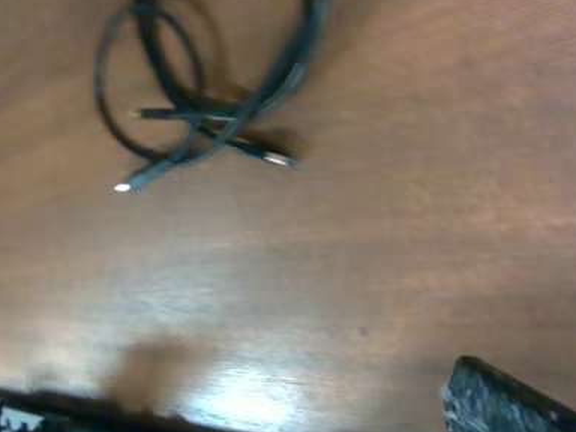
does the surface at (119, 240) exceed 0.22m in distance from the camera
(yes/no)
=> Yes.
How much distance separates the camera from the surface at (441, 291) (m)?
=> Around 0.276m.
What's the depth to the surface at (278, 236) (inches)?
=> Looks like 12.6in.
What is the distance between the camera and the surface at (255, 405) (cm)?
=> It's 35.5cm away.
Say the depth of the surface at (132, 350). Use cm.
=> 41.4cm from the camera.
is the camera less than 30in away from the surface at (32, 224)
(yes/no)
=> Yes.
